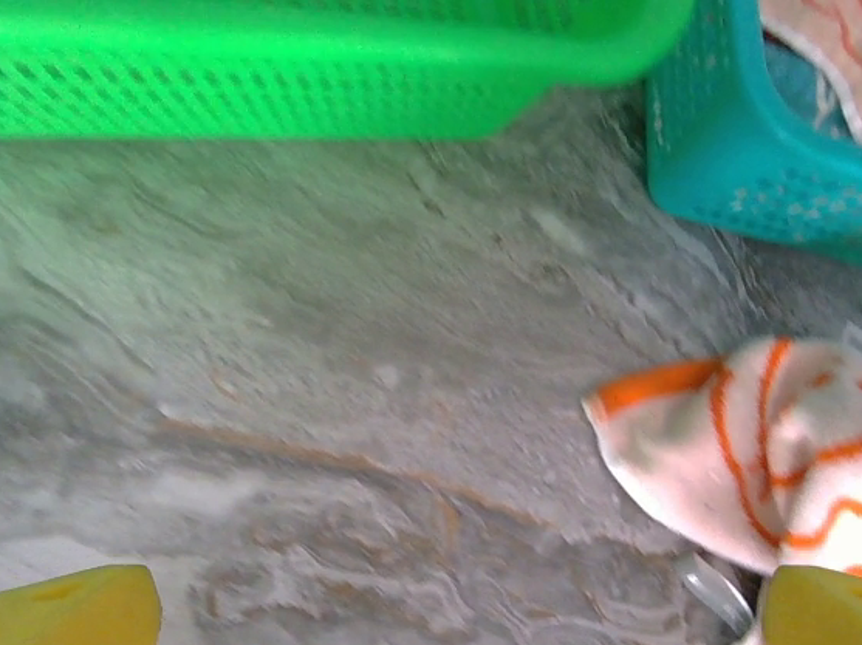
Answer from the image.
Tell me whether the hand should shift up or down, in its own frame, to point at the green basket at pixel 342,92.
In the gripper frame, pointing straight at the green basket at pixel 342,92 requires the gripper to move up.

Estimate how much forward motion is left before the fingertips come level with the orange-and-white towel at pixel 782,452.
Counting only the direction the gripper points, the orange-and-white towel is ahead of the jaw tips by 15.0 cm.

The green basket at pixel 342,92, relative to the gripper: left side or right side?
Relative to the end effector, the green basket at pixel 342,92 falls on the left.

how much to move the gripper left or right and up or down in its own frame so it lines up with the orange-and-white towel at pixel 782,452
The alignment correction needed for the orange-and-white towel at pixel 782,452 in gripper coordinates is 13.8 cm right and 7.0 cm down.

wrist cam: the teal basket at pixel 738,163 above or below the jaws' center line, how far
In the gripper's frame, the teal basket at pixel 738,163 sits relative to its pointing line, up or down, at 4.3 cm up.

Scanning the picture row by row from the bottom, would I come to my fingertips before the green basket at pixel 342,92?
Yes.

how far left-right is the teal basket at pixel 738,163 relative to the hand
Laterally, the teal basket at pixel 738,163 lies away from the gripper tips by 11.3 cm right.

